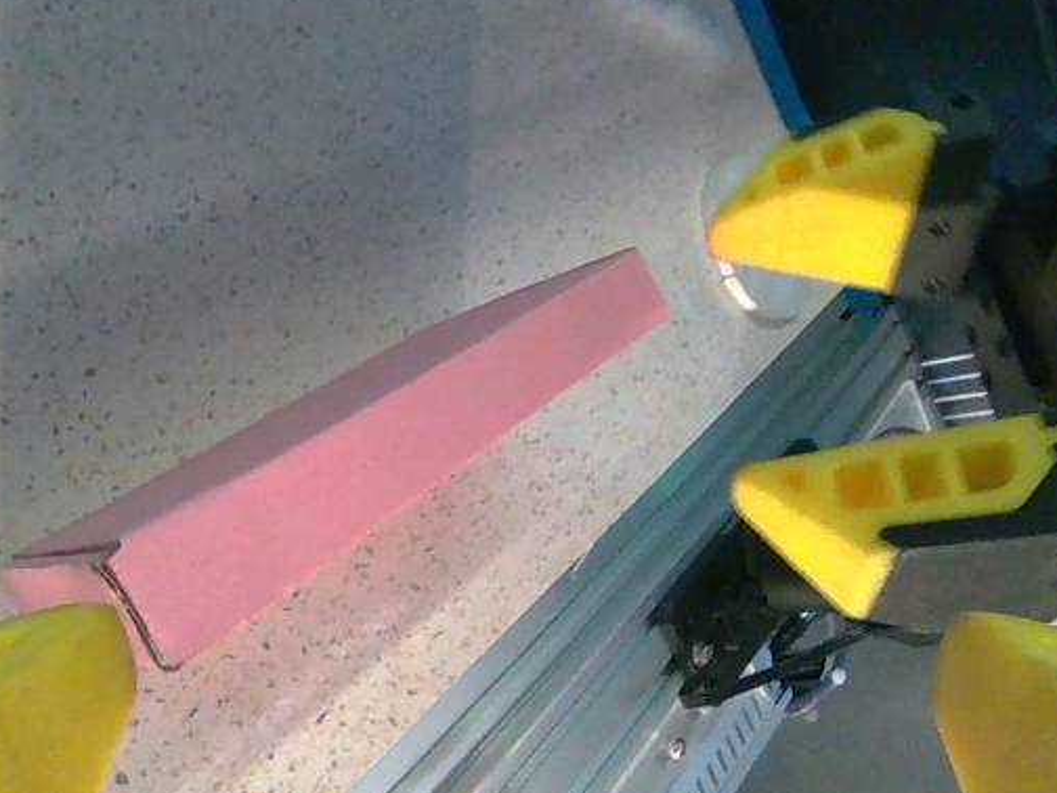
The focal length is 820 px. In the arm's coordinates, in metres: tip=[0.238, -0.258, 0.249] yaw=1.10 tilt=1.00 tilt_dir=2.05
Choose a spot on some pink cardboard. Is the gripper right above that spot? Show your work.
Pink cardboard: at (208, 544)
Going straight down, the gripper lands at: (189, 620)
Error right in the picture ≈ 0.002 m
Error up in the picture ≈ 0.016 m
Picture right, in the arm's axes = (cos(yaw), sin(yaw)) = (cos(1.10), sin(1.10)) = (0.454, 0.891)
Picture up, in the arm's axes = (-sin(yaw), cos(yaw)) = (-0.891, 0.454)
Move = error right × picture right + error up × picture up = 0.002 × (0.454, 0.891) + 0.016 × (-0.891, 0.454) = (-0.013, 0.009) m
Goal = tip + move = (0.238, -0.258) + (-0.013, 0.009) = (0.225, -0.249) m
Distance to move = √((-0.013)² + 0.009²) = 0.016 m
Lined up (within 0.02 m)? 0.016 < 0.02, so yes
